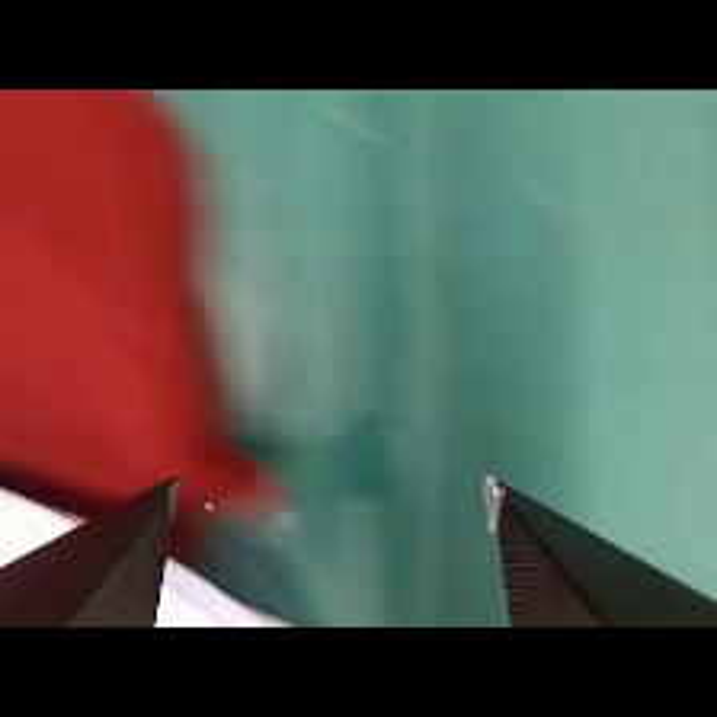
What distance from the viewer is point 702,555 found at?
1.003 feet

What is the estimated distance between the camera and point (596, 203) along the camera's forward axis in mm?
304

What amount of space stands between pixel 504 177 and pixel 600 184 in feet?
0.125

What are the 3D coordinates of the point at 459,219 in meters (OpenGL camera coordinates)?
(0.049, 0.060, -0.303)

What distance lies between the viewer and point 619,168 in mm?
304

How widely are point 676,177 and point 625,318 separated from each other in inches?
2.38

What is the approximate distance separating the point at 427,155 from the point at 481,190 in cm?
2.6

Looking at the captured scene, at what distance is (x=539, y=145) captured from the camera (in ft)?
0.997

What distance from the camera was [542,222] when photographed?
0.304 metres

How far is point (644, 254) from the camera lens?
0.306 metres

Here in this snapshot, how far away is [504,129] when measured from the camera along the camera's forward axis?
30.4 centimetres

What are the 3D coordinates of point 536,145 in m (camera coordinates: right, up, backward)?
(0.080, 0.089, -0.304)

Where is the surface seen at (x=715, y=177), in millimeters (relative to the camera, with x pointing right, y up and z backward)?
(152, 77, -307)

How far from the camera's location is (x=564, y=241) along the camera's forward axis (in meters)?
0.304

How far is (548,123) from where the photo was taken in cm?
30.4
